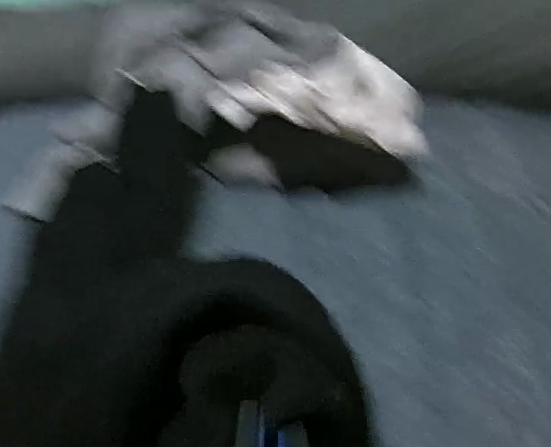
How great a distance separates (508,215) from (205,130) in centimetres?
36.1

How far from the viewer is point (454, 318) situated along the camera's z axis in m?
0.364

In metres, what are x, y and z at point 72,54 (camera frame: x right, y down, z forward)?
(-0.363, -0.321, 0.758)

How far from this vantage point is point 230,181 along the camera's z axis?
1.739ft

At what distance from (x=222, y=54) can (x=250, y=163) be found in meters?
0.166

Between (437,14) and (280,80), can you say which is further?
(437,14)

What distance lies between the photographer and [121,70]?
2.347ft

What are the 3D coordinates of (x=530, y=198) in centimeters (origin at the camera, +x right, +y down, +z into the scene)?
(31.6, -4.1, 52.2)

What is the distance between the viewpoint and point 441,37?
0.711m

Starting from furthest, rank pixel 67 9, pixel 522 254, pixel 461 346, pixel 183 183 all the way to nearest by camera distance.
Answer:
1. pixel 67 9
2. pixel 183 183
3. pixel 522 254
4. pixel 461 346

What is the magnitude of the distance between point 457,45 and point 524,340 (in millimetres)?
550

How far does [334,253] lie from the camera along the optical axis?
43.7 centimetres

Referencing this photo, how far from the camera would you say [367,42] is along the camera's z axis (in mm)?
728

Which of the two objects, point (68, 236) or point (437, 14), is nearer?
point (68, 236)

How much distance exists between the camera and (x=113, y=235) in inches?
17.39

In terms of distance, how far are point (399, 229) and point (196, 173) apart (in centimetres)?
23.5

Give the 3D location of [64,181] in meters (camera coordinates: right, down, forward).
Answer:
(-0.257, -0.058, 0.531)

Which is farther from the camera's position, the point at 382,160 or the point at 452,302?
the point at 382,160

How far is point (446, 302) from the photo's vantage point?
0.380 m

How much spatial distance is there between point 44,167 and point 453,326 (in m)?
0.553

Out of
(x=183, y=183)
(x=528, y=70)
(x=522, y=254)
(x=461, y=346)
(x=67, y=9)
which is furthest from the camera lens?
(x=67, y=9)

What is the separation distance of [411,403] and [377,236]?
0.198 meters

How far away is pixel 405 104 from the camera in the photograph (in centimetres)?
61.5
